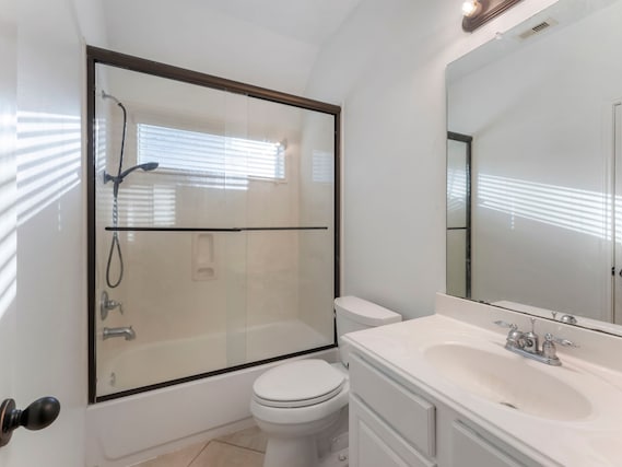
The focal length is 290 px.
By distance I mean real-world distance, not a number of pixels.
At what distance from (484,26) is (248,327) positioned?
220 centimetres

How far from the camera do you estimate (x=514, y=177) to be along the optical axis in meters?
1.15

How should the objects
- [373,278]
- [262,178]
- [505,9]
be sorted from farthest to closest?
[262,178]
[373,278]
[505,9]

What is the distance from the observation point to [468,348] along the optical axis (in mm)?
1010

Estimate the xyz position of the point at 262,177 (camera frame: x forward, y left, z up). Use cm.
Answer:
(237, 40, 46)

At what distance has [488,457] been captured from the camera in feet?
1.99

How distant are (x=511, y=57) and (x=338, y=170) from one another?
1.21m

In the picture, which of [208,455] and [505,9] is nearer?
[505,9]

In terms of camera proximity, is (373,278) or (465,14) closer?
(465,14)

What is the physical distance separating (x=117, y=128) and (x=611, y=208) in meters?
2.40

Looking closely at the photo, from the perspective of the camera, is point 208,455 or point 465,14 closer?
point 465,14

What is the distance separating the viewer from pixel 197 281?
225cm

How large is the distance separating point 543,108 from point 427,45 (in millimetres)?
676

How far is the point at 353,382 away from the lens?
3.37 ft

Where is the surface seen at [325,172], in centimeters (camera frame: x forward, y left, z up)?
(228, -11, 49)

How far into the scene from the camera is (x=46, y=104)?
841 millimetres

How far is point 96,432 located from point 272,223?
1614mm

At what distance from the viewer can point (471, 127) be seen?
50.4 inches

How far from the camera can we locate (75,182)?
1.25 meters

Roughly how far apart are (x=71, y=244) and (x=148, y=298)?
1.00 meters

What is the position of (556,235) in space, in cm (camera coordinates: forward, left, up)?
(102, -88, -1)

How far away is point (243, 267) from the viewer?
2.20m

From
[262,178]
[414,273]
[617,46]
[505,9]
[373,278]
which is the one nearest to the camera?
[617,46]
